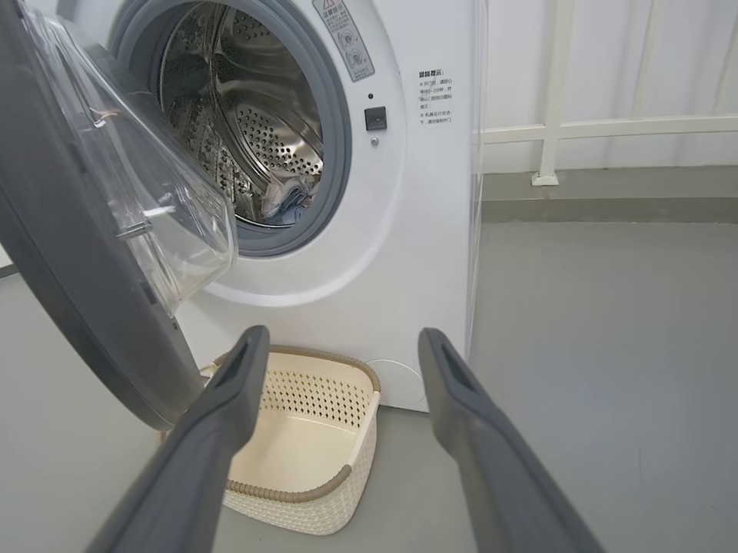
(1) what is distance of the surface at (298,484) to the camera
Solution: About 52.0 cm
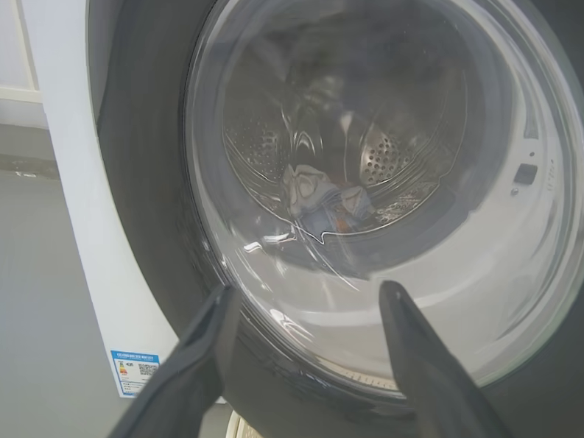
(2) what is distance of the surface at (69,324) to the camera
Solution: About 68.0 cm
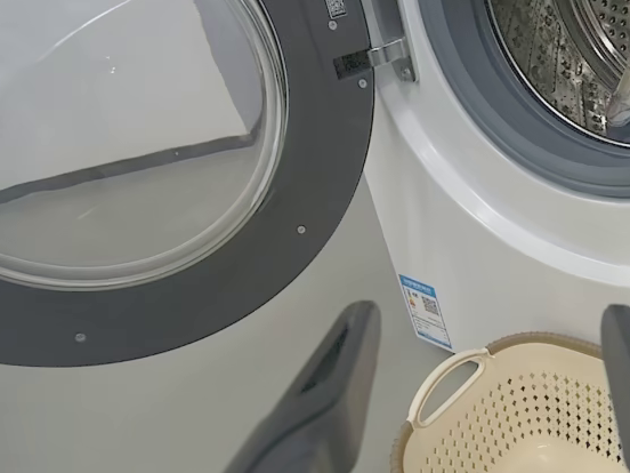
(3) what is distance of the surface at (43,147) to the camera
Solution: About 44.8 cm
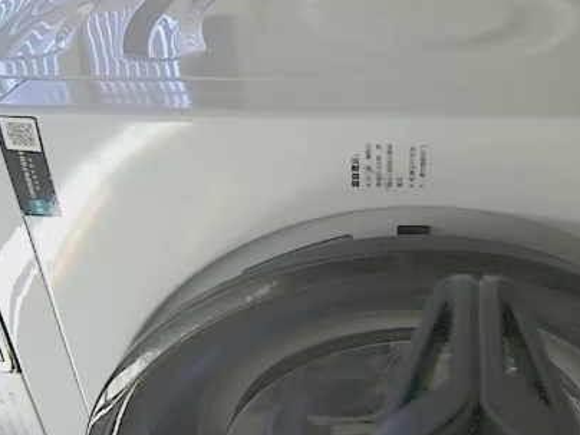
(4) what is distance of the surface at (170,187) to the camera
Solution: About 43.5 cm
